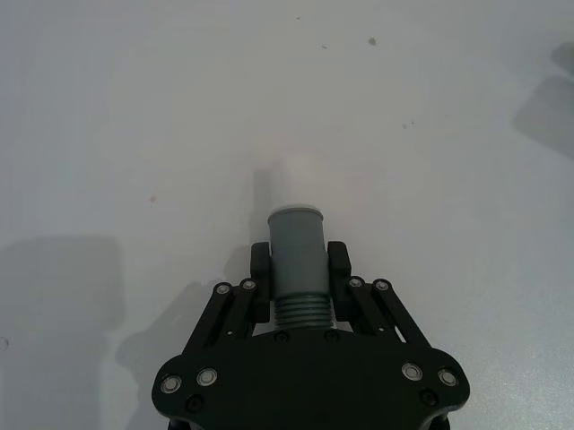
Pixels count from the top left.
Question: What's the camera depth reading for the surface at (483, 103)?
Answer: 19.6cm.

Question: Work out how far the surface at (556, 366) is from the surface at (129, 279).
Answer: 19.3cm.

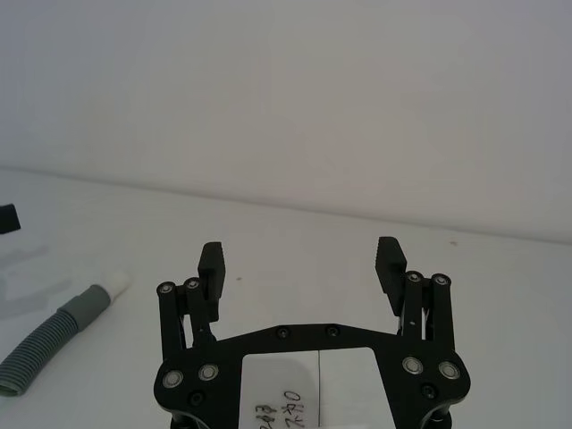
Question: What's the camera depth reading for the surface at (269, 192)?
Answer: 50.6cm.

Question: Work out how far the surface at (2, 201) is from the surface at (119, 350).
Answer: 33.4cm.

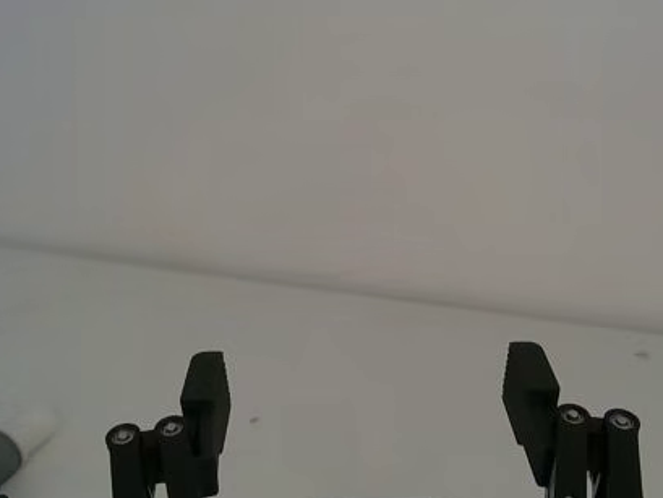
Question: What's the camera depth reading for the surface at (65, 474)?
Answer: 32.1cm.

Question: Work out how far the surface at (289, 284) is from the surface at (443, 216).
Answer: 12.7cm.

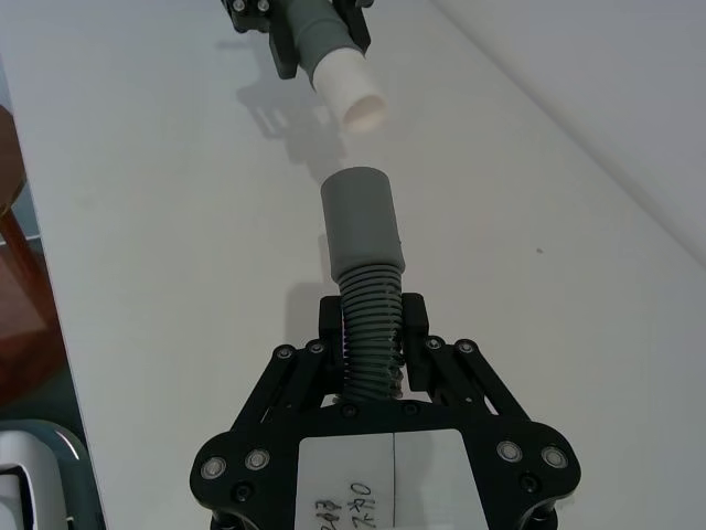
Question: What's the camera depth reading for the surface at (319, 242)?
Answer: 28.5cm.

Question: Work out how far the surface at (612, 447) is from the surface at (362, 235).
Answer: 20.0cm.

